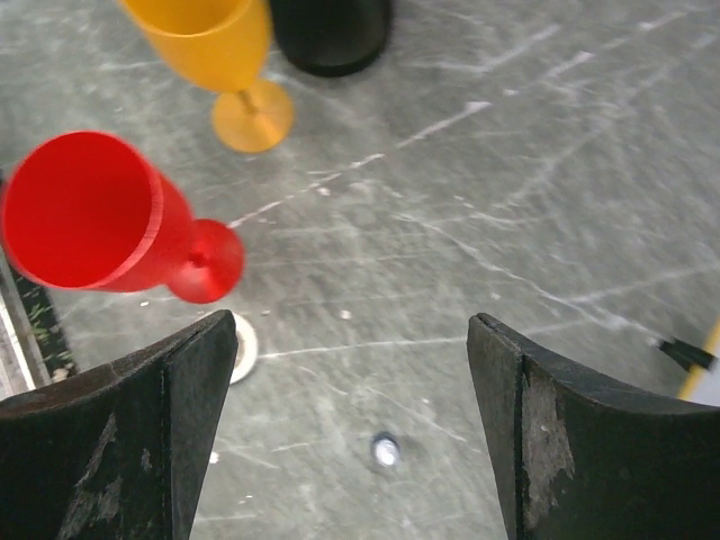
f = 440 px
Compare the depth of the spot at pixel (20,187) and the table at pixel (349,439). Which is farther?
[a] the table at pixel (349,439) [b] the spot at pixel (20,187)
a
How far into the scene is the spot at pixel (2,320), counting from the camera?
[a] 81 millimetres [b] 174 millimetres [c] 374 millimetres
c
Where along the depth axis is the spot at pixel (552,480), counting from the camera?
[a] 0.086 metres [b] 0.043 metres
a
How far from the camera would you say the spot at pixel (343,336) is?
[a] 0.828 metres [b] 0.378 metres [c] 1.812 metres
b
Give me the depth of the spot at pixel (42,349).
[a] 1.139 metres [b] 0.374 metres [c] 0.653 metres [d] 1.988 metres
b
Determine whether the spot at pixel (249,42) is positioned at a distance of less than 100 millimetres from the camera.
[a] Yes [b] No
b
